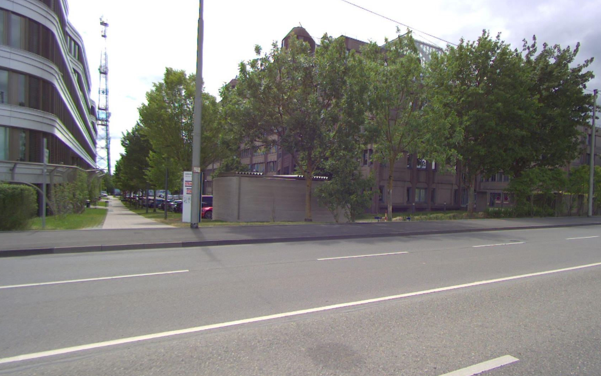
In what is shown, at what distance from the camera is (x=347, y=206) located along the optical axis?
1846 cm

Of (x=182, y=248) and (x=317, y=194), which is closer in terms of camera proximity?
(x=182, y=248)

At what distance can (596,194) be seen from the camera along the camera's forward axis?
31536 mm

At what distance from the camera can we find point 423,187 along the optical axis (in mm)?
39052

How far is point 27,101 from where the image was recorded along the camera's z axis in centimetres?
2398

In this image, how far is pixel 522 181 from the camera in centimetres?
2558

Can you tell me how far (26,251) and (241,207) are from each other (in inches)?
393

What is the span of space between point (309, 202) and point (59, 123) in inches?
920

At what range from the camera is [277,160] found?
50446mm

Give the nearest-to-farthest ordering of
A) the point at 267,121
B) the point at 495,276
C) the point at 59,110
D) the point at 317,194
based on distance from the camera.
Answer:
the point at 495,276
the point at 267,121
the point at 317,194
the point at 59,110

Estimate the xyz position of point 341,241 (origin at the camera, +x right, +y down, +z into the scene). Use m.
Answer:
(1.29, 1.65, 11.13)

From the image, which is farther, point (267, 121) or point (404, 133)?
point (404, 133)

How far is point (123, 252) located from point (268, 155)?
5084 centimetres

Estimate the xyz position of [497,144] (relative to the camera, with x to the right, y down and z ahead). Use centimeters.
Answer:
(1727, -360, 3043)

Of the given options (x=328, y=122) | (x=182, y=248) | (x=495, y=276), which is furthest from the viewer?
(x=328, y=122)

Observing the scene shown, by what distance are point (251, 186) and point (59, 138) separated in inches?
891

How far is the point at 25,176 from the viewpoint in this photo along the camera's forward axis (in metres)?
24.0

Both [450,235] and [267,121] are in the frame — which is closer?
[450,235]

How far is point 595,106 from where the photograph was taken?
30104 millimetres

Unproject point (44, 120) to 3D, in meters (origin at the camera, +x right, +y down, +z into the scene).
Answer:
(-18.00, -4.58, 25.09)

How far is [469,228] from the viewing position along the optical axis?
16.4m

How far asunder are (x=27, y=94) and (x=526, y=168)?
35.5 metres

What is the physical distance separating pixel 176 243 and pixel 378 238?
262 inches
